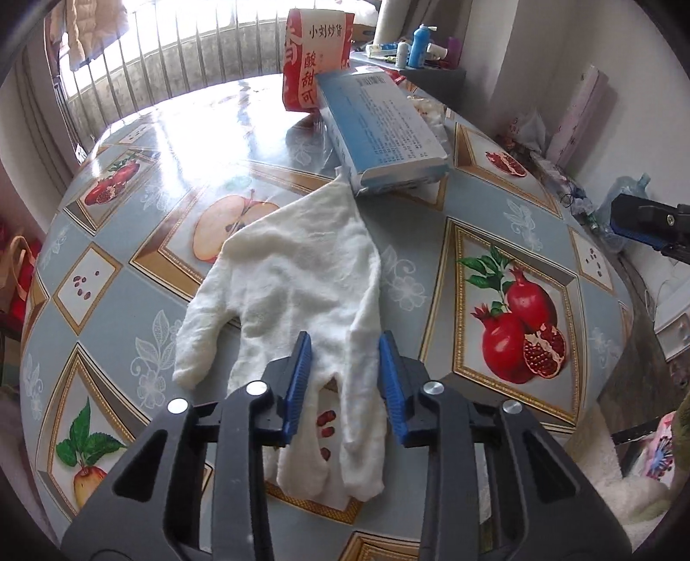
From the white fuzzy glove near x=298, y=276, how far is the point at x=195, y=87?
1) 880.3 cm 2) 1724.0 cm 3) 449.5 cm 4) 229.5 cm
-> 4
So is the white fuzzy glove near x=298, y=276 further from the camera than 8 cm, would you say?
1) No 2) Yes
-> 2
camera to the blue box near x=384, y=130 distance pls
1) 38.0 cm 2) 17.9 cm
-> 2
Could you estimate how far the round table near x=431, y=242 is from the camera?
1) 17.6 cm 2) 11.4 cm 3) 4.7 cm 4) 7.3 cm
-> 1
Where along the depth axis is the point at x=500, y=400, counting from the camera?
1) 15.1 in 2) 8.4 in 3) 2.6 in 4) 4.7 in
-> 4
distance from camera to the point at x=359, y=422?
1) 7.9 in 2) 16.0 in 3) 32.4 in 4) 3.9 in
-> 4
